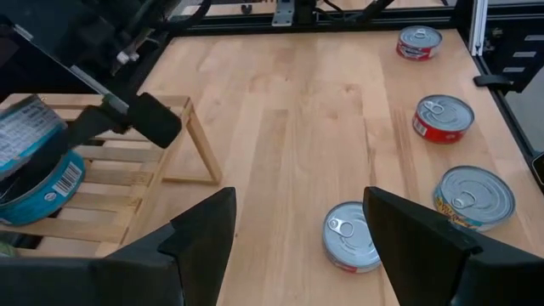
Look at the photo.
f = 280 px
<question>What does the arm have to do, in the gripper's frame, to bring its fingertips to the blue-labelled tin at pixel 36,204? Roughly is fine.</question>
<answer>Left: 21 centimeters, down: 6 centimeters and forward: 10 centimeters.</answer>
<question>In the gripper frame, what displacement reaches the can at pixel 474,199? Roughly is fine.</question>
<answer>Right: 25 centimeters, down: 12 centimeters and forward: 22 centimeters.</answer>
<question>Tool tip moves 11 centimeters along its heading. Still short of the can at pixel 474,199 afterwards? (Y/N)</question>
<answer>Y.</answer>
